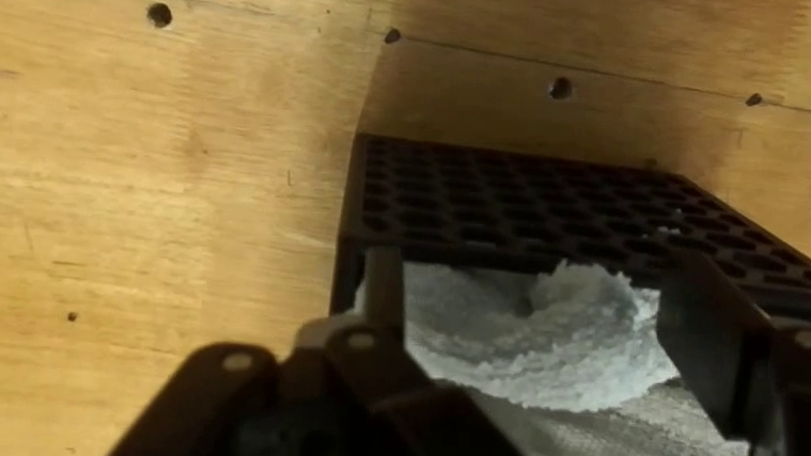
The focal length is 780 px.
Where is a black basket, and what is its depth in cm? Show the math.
Pixel: (511, 211)
Endpoints: (341, 222), (805, 257)
Span in pixels = √((805 - 341)² + (257 - 222)²) = 465 px
True span ≈ 13.3 cm
Depth = focal length × true span / span in pixels = 780 × 13.3 / 465 = 22.3 cm
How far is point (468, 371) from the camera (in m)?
0.177
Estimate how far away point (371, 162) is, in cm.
26.8
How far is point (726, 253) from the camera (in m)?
0.218
